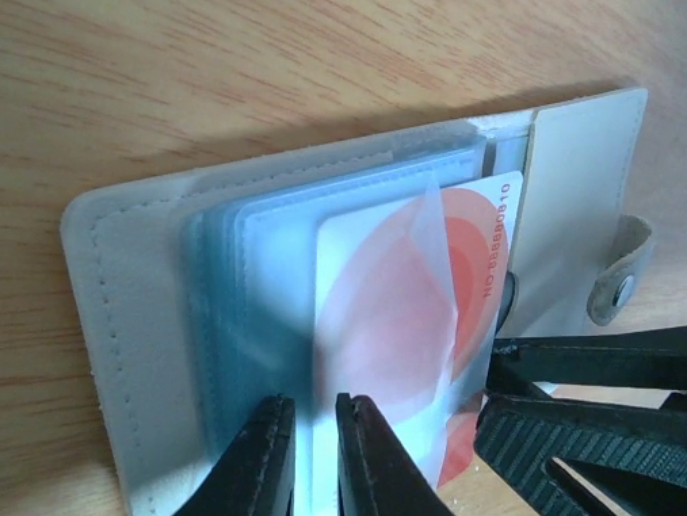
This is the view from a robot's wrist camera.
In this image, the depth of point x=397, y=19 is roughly 9.3 centimeters.
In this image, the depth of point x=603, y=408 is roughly 11.9 centimeters.
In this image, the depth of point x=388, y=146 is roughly 10.0 centimeters.
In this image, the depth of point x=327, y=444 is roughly 11.0 centimeters.
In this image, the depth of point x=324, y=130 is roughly 9.2 centimeters.
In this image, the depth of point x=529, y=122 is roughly 12.4 centimeters.
